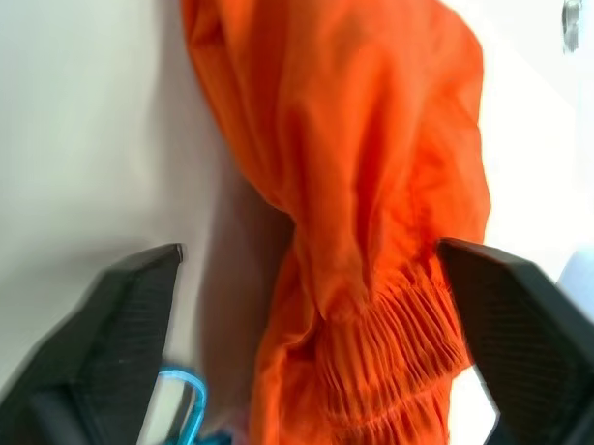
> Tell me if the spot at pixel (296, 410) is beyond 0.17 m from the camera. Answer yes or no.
No
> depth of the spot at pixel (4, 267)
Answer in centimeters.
About 8.7 cm
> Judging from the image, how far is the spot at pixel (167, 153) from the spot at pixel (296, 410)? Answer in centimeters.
About 8.5 cm
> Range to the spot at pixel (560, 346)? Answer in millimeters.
About 63 mm
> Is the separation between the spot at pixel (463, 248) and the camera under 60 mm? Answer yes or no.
No
